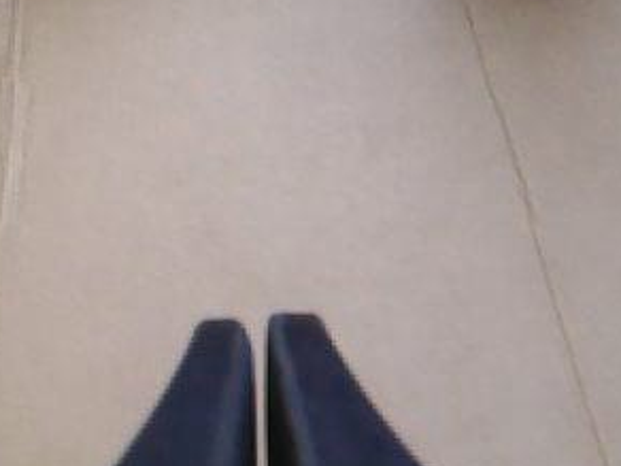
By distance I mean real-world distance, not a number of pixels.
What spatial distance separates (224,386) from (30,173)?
23.2cm

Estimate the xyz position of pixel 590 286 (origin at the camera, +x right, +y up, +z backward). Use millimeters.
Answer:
(72, -13, -282)

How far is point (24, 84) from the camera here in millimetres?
342

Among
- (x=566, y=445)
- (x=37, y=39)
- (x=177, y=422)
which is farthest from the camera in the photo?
(x=37, y=39)

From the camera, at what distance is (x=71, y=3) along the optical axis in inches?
14.51

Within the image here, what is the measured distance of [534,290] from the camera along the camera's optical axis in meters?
0.28

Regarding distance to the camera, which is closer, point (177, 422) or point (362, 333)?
point (177, 422)

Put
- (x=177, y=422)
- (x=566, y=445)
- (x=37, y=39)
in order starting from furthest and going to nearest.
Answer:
(x=37, y=39), (x=566, y=445), (x=177, y=422)

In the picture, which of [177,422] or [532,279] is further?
[532,279]

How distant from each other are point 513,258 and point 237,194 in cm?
8.0

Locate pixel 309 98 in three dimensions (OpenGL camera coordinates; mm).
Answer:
(0, 43, -332)

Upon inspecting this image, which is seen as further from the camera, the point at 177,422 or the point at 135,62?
the point at 135,62

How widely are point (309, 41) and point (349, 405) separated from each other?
26.5 centimetres

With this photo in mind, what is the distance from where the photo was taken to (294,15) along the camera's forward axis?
1.173ft

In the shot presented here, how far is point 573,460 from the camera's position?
0.841 feet

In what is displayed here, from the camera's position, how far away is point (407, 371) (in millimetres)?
274

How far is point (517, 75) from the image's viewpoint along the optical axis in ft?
1.09

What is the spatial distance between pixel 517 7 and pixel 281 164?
103 millimetres

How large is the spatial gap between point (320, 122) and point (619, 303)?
0.337ft

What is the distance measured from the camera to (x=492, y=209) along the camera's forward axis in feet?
0.99

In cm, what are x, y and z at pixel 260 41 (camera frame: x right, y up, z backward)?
(-1.7, 6.5, -35.2)

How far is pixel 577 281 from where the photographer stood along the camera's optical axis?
0.28 m

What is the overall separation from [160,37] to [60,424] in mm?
144
